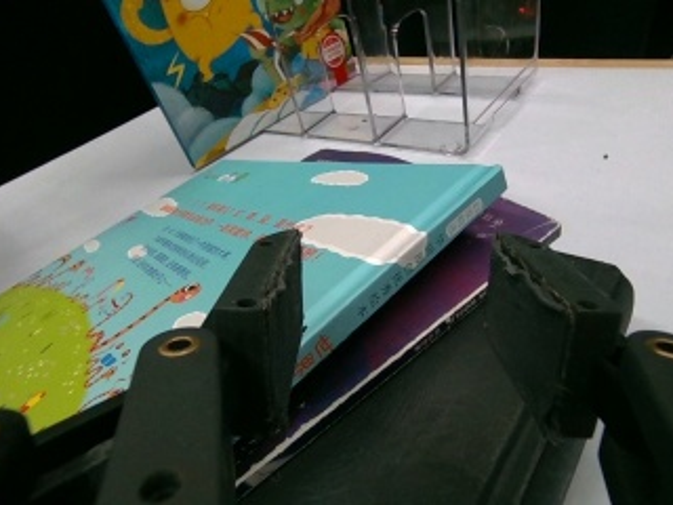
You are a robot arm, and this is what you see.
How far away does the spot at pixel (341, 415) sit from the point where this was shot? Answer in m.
0.144
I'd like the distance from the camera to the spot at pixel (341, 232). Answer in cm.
17.5
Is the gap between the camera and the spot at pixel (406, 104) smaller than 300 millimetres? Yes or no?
No
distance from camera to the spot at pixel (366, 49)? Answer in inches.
13.6
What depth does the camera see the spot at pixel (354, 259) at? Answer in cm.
15.0
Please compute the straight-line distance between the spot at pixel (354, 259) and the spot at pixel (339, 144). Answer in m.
0.259
